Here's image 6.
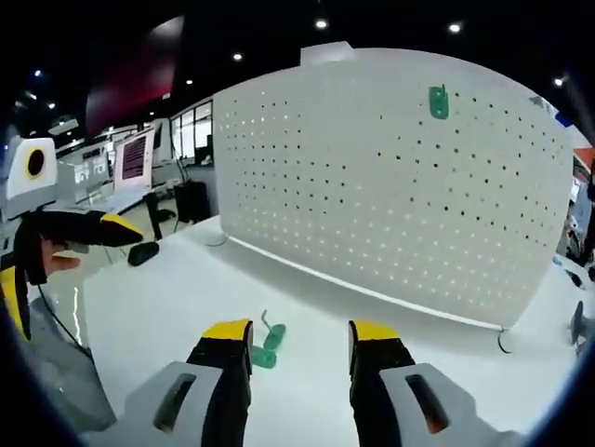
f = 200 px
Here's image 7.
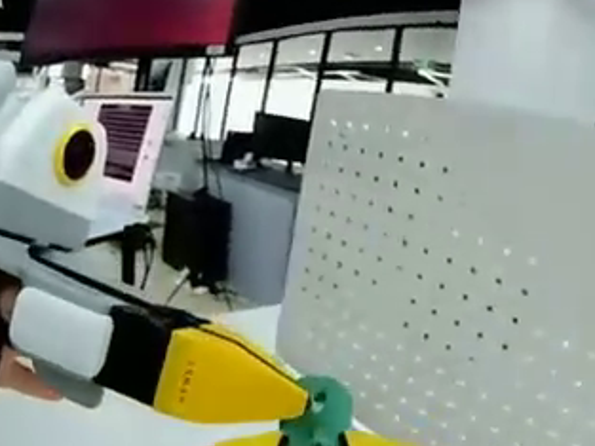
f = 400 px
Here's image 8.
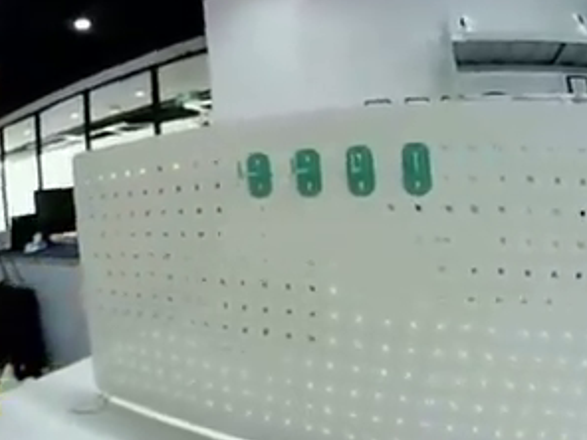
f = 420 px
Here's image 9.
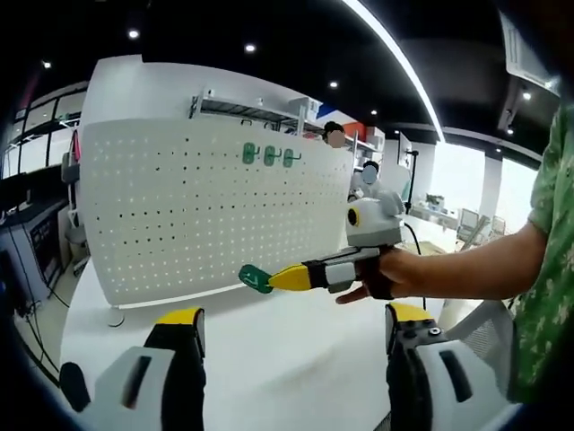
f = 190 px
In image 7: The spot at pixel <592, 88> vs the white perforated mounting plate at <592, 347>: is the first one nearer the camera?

nope

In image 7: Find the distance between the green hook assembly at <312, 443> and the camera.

The green hook assembly at <312, 443> sits about 11.9 cm away.

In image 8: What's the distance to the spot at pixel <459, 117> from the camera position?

About 33.8 cm from the camera.

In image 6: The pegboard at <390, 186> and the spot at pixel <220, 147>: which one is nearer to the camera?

That would be the pegboard at <390, 186>.

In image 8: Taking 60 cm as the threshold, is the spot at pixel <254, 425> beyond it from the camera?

nope

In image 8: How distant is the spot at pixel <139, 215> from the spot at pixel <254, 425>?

About 29.0 cm apart.

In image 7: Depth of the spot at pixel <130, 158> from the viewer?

Maybe 74.1 cm.

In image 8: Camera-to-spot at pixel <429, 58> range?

Roughly 255.3 cm.

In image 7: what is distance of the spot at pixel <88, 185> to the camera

The spot at pixel <88, 185> sits about 16.3 cm away.

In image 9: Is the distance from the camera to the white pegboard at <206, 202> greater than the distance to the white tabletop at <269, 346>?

yep

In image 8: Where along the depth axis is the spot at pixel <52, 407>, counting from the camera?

The depth is 50.4 cm.

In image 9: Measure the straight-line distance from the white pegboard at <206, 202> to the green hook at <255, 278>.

20.6 cm

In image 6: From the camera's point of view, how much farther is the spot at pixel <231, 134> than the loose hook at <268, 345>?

That's about 13.6 cm.

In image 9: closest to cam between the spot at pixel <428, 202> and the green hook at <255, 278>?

That's the green hook at <255, 278>.

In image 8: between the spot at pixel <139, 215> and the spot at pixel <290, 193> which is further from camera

The farther one is the spot at pixel <139, 215>.

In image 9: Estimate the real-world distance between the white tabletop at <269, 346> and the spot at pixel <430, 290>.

Around 27.4 cm, point to point.

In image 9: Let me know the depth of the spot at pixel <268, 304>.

About 39.5 cm.

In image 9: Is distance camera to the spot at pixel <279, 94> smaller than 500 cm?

yep

